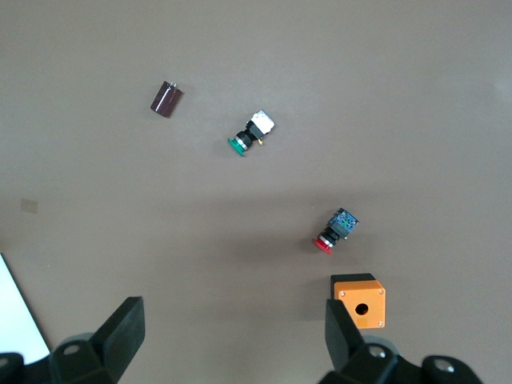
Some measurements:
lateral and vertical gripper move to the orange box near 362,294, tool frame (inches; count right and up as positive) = +7.3, -5.7
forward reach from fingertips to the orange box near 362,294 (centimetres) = 32.8
